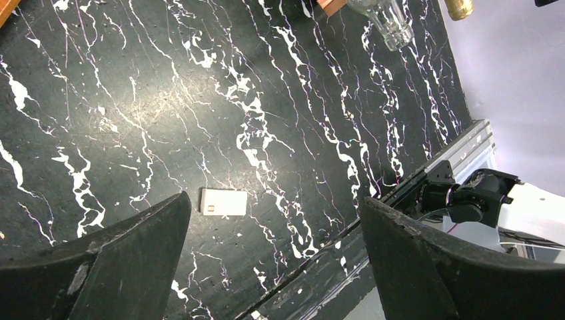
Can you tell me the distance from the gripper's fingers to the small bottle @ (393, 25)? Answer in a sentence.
The distance from the fingertips to the small bottle @ (393, 25) is 27.3 centimeters.

